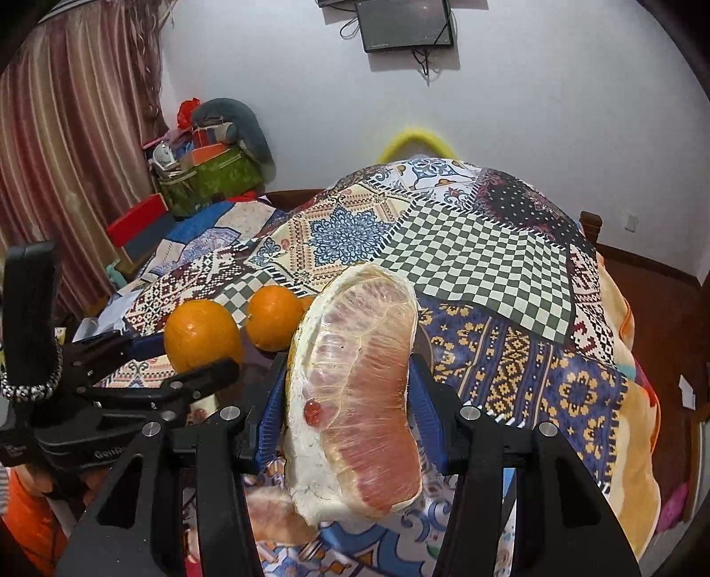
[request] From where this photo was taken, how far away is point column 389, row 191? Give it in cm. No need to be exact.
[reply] The depth is 45 cm.
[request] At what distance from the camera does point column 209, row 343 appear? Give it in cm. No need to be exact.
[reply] Maybe 16 cm.
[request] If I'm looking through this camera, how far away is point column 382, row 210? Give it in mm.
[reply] About 429 mm.
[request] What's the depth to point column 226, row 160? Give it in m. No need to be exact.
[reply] 1.33 m, roughly.
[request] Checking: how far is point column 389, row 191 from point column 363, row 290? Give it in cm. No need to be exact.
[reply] Somewhere around 38 cm.
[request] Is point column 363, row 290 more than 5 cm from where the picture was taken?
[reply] yes
